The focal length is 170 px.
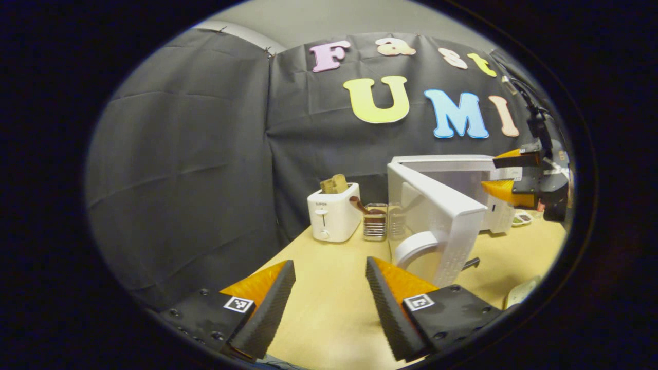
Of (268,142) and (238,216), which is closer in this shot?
(238,216)

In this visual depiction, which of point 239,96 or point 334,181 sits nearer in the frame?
point 334,181

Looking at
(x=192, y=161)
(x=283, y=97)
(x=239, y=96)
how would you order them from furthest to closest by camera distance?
1. (x=283, y=97)
2. (x=239, y=96)
3. (x=192, y=161)

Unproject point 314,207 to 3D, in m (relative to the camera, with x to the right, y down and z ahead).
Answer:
(-0.046, 0.070, 0.514)

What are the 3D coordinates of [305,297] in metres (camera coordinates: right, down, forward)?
(-0.054, 0.277, 0.288)

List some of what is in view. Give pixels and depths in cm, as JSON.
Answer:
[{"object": "worktop", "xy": [329, 287], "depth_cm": 31.9}]

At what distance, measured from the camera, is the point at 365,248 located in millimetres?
479

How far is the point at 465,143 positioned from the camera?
2.035ft

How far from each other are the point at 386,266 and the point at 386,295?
0.139ft

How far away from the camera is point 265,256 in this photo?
0.805 meters

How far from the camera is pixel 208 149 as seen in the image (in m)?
0.545

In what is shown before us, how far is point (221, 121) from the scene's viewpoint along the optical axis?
23.04 inches

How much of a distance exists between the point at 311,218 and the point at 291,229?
1.804 ft

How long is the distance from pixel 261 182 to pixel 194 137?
1.492 feet

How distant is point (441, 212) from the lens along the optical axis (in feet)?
0.401

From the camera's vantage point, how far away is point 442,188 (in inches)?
6.13

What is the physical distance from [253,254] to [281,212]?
0.346 metres

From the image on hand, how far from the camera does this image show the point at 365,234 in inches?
20.82
